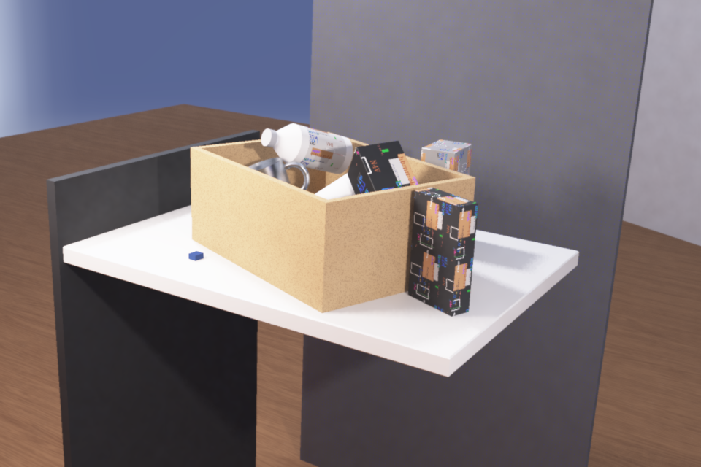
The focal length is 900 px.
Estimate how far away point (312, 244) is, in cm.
132.0
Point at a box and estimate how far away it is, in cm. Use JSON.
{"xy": [442, 250], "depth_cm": 133.0}
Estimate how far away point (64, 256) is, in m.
1.56
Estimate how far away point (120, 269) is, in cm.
150.0
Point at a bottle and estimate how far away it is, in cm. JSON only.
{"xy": [310, 147], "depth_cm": 156.1}
